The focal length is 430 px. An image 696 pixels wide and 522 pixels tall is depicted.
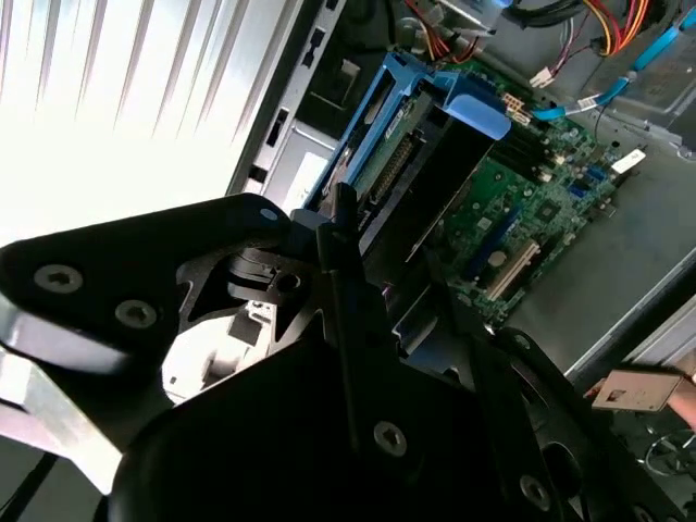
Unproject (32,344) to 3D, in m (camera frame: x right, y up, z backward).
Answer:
(-0.047, -0.013, -0.063)

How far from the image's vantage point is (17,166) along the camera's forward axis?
0.48 m

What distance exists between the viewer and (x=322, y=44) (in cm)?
26.2

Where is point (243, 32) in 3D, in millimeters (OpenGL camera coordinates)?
(-100, 218, -410)

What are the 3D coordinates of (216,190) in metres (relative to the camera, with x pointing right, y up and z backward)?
(-0.148, 0.078, -0.489)

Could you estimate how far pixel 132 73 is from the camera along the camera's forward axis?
16.93 inches

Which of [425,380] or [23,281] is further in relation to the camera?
[425,380]

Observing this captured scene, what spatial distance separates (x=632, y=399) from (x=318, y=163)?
1.976 feet

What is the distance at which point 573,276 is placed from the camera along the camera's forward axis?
1.526ft

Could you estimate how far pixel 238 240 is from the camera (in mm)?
98

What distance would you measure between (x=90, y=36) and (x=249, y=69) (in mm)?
156

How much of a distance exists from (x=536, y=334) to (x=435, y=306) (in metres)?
0.41

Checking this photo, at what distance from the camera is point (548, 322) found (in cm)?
47.3

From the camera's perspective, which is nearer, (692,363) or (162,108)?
(162,108)

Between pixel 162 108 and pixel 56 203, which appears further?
pixel 56 203

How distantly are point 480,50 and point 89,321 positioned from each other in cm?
43.0

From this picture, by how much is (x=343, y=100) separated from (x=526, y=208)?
0.905 feet

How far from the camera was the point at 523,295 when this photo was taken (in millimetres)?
524

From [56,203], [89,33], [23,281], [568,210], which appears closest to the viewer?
[23,281]

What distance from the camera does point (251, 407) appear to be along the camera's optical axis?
67 mm

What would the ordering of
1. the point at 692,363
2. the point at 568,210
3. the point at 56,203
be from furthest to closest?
the point at 692,363 > the point at 56,203 > the point at 568,210

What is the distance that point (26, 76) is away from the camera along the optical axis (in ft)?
1.42

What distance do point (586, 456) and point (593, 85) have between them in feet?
1.37
